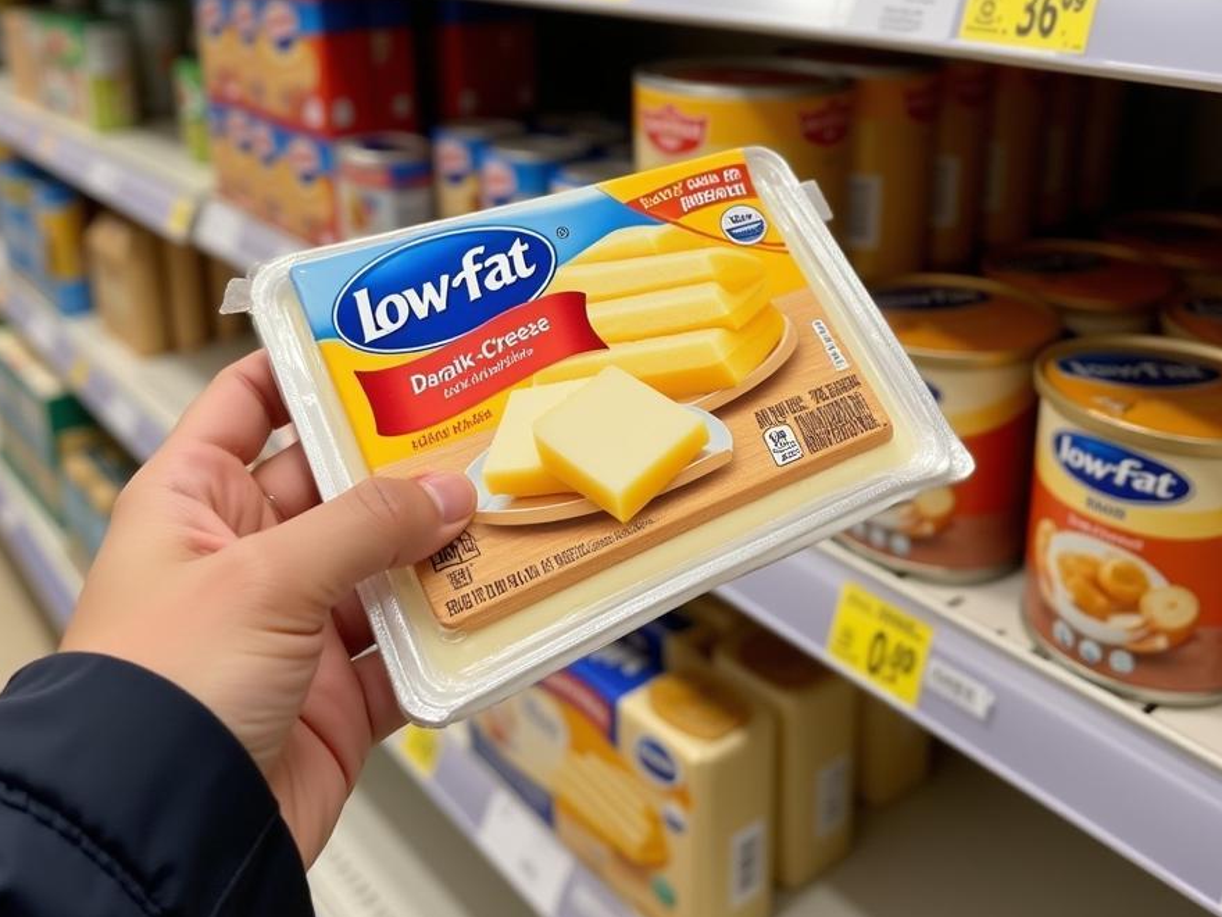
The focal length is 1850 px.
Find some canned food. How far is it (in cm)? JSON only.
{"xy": [1157, 511], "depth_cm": 55.8}
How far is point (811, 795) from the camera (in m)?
0.80
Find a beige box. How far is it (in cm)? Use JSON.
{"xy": [801, 749], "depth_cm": 79.0}
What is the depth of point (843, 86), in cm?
70.7
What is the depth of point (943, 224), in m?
0.75
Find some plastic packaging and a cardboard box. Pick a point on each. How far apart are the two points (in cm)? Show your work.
Plastic packaging: pixel (664, 375), depth: about 55.7 cm
Cardboard box: pixel (649, 788), depth: about 76.6 cm
Difference across the image: about 17.9 cm
Depth difference = 76.6 - 55.7 = 20.9 cm
Total distance = sqrt(difference across the image^2 + depth difference^2) = sqrt(17.9^2 + 20.9^2) = 27.5 cm
